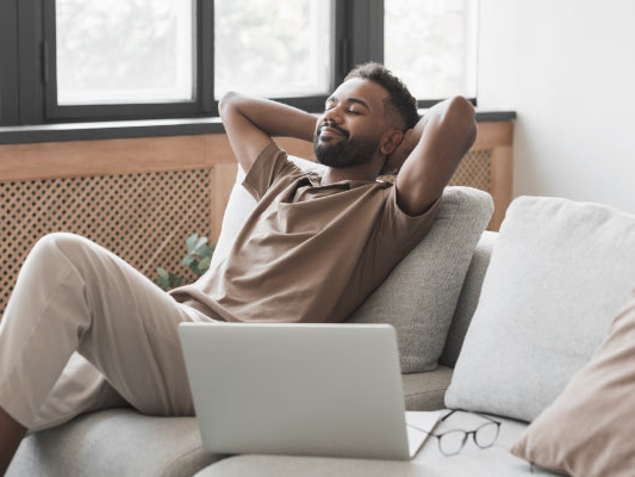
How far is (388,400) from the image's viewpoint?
1640 millimetres

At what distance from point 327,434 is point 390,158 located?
3.24 ft

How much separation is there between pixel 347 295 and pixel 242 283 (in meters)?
0.24

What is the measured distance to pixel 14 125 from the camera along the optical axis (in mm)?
3648

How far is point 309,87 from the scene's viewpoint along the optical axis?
4.52 metres

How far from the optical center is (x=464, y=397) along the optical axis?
1.98 m

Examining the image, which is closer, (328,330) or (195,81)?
(328,330)

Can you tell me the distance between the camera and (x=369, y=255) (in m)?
2.25

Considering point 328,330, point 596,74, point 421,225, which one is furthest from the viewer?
point 596,74

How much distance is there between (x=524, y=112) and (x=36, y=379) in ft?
11.1

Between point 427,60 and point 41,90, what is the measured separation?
1.91 metres

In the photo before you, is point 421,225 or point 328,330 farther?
point 421,225

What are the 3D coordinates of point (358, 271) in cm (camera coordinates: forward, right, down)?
(224, 9, 7)

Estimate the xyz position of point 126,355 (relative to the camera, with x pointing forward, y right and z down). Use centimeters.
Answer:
(197, -35, 22)

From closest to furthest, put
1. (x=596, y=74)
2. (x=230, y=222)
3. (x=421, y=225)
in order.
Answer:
(x=421, y=225), (x=230, y=222), (x=596, y=74)

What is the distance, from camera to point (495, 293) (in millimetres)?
2001

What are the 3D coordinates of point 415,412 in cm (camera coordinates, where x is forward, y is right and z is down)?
(199, 18, 32)

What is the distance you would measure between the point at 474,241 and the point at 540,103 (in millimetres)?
2678

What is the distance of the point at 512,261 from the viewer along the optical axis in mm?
1994

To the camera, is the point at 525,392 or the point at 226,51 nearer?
the point at 525,392

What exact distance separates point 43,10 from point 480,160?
81.1 inches

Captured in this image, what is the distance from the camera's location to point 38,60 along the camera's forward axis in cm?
370

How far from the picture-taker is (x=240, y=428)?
1.76 m
